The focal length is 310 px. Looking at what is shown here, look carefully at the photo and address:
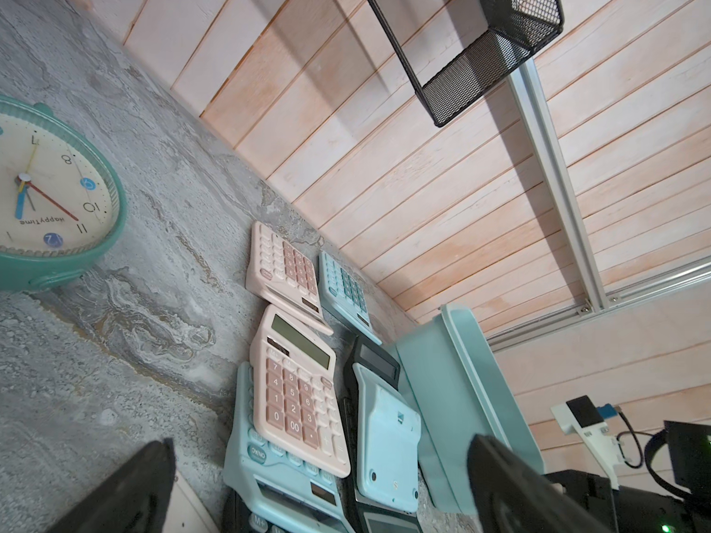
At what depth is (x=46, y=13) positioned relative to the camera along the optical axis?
0.940 feet

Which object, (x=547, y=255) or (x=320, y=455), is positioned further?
(x=547, y=255)

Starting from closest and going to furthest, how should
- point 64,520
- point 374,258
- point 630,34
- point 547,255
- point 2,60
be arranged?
point 64,520 < point 2,60 < point 630,34 < point 374,258 < point 547,255

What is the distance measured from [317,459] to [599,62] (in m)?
0.607

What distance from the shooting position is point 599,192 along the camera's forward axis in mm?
632

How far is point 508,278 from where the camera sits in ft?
2.577

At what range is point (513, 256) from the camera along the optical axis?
73.9cm

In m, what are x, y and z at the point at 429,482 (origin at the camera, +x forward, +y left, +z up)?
(0.452, -0.102, -0.287)

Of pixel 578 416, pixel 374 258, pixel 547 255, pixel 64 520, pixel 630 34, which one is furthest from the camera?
pixel 547 255

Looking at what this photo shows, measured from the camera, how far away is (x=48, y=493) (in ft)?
0.502

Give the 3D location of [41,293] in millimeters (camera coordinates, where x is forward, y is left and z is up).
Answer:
(188, 214, -17)

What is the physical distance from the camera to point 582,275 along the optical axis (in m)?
0.733

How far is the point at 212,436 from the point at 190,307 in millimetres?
109

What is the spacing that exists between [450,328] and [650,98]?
0.448 meters

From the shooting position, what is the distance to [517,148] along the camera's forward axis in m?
0.565

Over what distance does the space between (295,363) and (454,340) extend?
0.798ft

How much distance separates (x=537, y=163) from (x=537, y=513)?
2.044 feet

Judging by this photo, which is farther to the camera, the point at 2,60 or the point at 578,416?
the point at 578,416

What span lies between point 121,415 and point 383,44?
48.9cm

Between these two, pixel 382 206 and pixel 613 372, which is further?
pixel 613 372

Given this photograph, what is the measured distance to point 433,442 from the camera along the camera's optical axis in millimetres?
446

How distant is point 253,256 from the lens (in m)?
0.360

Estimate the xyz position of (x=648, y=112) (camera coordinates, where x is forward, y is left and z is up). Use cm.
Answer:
(54.2, -44.8, 22.4)
